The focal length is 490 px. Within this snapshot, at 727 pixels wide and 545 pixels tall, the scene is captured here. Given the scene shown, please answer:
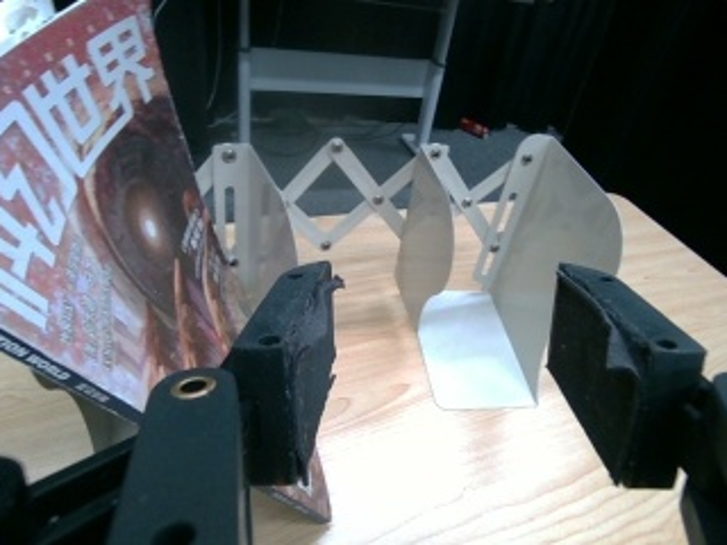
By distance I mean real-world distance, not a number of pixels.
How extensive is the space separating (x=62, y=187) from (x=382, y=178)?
186.8 cm

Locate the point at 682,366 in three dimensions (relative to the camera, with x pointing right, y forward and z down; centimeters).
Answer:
(4.4, 6.5, 1.3)

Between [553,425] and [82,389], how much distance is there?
1.082 feet

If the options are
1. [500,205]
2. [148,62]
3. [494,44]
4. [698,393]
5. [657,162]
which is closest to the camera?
[698,393]

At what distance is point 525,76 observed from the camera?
7.795ft

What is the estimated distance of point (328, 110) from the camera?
2.31m

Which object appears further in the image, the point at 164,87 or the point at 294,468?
the point at 164,87

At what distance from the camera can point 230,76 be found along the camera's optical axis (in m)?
1.90

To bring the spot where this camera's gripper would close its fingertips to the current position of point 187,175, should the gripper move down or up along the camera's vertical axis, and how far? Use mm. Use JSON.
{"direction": "up", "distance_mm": 67}

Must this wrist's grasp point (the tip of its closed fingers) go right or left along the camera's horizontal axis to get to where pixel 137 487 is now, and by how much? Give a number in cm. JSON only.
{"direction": "left", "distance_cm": 4.1}

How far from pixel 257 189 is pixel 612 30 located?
138.0 cm

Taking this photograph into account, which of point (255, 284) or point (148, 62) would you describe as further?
point (255, 284)

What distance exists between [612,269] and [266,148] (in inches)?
74.71

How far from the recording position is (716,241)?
1095mm

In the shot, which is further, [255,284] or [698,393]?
[255,284]

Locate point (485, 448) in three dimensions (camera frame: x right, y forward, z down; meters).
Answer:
(0.089, 0.354, 0.129)

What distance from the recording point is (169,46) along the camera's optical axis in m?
1.41

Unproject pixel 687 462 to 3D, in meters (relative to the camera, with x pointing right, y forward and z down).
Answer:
(0.046, 0.066, 0.027)

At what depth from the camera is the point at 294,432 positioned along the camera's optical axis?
7.6 centimetres

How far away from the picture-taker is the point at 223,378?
7.0cm

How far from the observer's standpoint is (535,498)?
0.33 metres

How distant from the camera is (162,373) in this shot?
20.7 cm

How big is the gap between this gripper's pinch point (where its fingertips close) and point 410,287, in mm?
300

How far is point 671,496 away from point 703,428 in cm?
36.0

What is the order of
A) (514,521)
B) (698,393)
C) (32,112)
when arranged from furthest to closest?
1. (514,521)
2. (32,112)
3. (698,393)

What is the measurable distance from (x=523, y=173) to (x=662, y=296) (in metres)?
0.26

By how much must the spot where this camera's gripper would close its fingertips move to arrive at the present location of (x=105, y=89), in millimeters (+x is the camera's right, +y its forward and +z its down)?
(-134, 118, -91)
